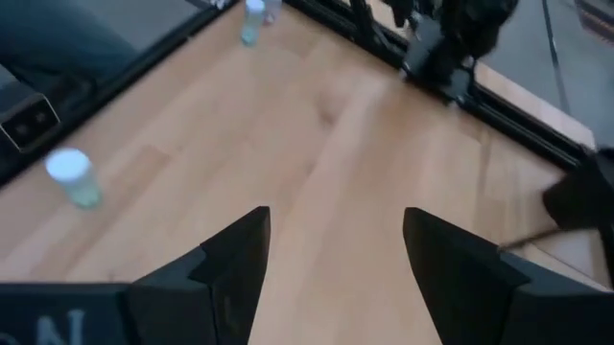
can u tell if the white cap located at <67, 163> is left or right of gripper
Looks like left.
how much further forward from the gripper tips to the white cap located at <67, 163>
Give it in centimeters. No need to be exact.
13 cm forward.
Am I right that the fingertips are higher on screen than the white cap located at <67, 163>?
No.
